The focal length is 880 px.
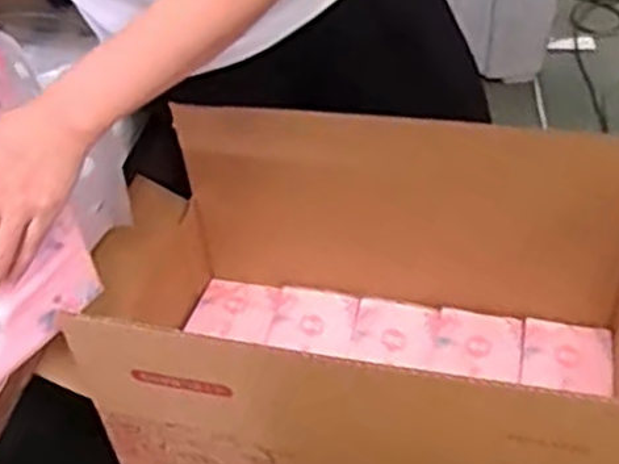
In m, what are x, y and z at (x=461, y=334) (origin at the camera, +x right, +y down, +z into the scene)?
(0.156, 0.105, 0.921)

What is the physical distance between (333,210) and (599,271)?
261mm

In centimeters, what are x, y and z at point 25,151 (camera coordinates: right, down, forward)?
(-19.7, -5.6, 60.0)

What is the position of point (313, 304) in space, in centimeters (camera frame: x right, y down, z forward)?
(0.4, 7.8, 96.3)

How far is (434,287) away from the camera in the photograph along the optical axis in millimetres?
932

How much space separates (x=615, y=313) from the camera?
0.888 meters

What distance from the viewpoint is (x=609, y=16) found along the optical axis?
2.307 meters

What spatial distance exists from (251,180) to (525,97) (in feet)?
4.636

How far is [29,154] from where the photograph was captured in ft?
1.971

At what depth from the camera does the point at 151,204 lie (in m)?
0.897

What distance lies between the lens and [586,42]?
7.394 feet

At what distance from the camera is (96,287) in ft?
2.310

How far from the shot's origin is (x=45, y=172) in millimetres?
605

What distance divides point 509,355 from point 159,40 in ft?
1.615

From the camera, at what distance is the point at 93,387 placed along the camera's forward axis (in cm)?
72.8
